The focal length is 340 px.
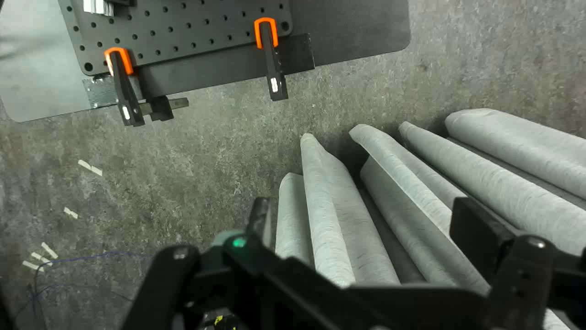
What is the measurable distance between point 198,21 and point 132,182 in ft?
4.576

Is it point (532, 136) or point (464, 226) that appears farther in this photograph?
point (532, 136)

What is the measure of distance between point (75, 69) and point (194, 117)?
41.86 inches

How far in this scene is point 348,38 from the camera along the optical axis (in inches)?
18.35

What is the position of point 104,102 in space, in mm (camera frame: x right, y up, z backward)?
(-280, 94, -498)

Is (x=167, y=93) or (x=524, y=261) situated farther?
(x=167, y=93)

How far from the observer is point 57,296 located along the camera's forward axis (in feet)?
5.953

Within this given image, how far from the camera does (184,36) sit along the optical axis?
1.482 ft

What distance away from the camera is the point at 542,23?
54.38 inches

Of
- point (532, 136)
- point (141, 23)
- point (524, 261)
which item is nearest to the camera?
point (524, 261)

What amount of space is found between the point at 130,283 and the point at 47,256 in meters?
0.446

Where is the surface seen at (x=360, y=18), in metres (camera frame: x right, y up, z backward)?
(0.091, 0.201, -0.458)

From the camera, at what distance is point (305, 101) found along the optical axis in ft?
4.913

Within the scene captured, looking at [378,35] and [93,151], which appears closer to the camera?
[378,35]

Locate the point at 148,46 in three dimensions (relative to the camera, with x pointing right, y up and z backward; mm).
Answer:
(-197, 161, -456)

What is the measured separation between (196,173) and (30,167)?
0.812 metres

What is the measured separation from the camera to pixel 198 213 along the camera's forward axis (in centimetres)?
167.2

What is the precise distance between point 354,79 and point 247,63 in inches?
41.99

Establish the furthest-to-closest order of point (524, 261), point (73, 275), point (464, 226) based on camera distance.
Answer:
1. point (73, 275)
2. point (464, 226)
3. point (524, 261)

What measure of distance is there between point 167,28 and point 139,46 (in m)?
0.047

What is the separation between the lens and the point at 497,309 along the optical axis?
0.077 meters

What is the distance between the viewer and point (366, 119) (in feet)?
4.970

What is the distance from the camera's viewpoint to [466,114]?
1.291 metres
